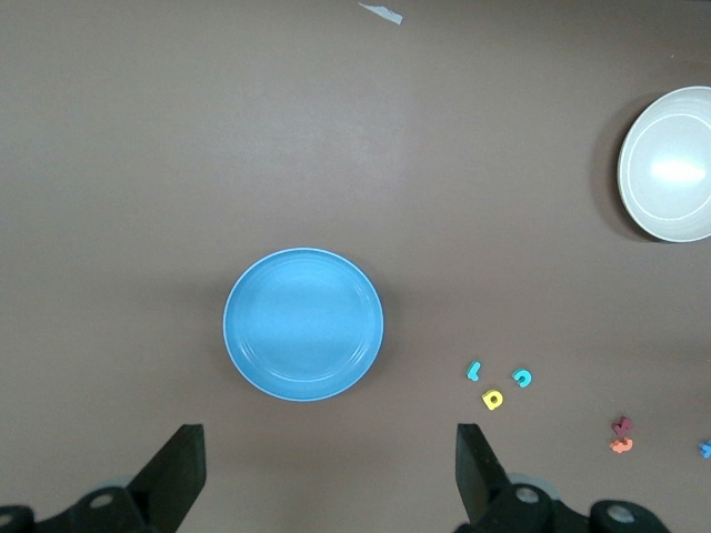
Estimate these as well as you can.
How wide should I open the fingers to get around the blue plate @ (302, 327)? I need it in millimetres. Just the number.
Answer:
198
